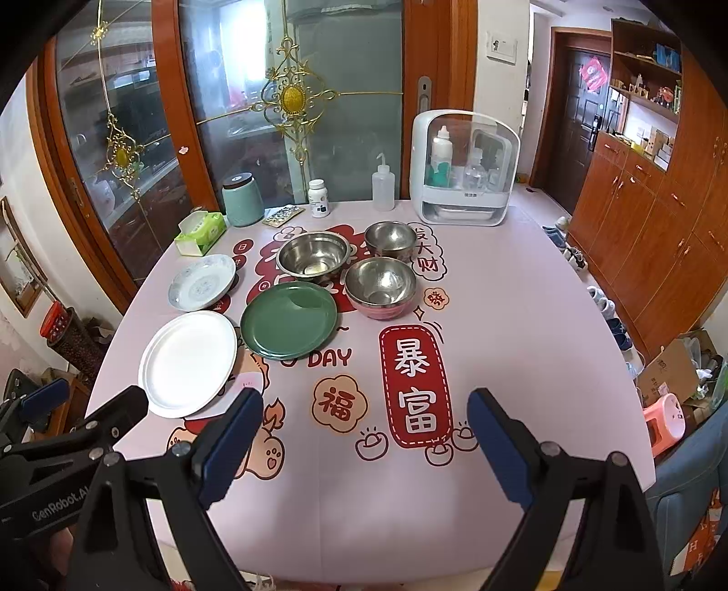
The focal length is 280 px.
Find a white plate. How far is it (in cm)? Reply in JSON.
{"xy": [200, 284], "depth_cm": 56.2}
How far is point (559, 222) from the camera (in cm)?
197.7
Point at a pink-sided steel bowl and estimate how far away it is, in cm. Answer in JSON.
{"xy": [380, 286], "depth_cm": 48.9}
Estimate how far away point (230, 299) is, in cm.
53.0
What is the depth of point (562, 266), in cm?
57.8
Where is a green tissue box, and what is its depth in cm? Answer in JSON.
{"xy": [200, 228], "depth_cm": 62.8}
